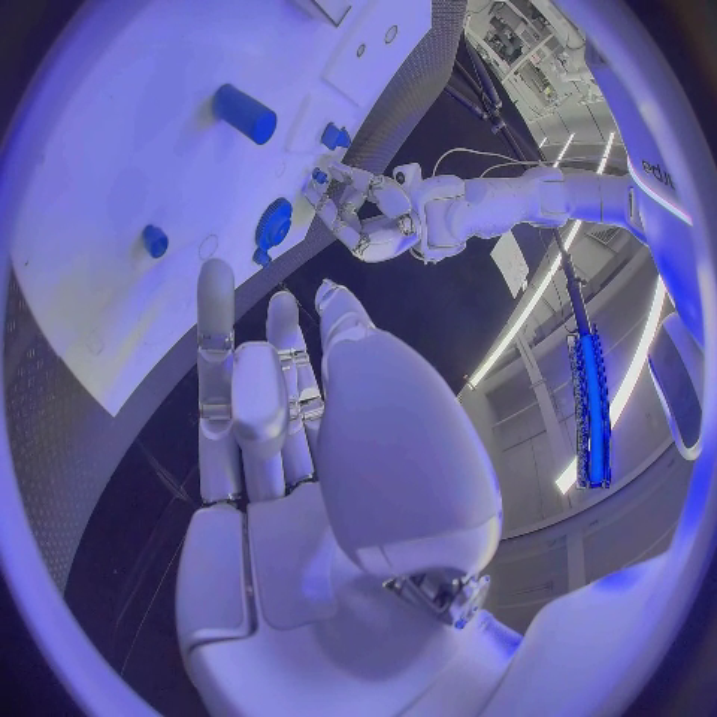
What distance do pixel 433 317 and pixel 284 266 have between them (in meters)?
0.81

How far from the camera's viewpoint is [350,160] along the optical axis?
0.32 m

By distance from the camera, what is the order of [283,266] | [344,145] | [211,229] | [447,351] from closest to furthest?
[211,229]
[344,145]
[283,266]
[447,351]

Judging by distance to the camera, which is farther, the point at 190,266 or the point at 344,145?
the point at 344,145

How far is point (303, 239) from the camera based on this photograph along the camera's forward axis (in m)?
0.40

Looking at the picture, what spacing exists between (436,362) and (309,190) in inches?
39.14

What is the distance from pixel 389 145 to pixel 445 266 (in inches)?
24.32

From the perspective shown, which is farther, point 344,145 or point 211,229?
point 344,145

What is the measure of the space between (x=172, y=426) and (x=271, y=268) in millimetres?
607

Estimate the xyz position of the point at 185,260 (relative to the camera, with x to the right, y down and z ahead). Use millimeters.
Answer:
(-146, -69, 135)

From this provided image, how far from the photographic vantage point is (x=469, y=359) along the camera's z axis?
106.0 cm

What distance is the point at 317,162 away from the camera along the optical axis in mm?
223

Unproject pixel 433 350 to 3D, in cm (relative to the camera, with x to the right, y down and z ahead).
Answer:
(45.4, -3.2, 103.9)

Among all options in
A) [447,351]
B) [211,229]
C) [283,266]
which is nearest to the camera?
[211,229]

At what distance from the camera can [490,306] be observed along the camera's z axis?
3.192 ft

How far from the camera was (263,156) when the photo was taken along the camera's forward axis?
13.9cm

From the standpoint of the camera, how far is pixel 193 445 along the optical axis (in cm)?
57.4

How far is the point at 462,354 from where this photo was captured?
3.450ft

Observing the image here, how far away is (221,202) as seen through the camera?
5.29 inches

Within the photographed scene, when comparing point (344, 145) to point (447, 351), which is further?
point (447, 351)

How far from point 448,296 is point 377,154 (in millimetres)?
722

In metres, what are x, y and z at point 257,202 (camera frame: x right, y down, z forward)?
(-0.102, -0.136, 0.181)

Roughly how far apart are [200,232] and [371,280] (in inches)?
32.01
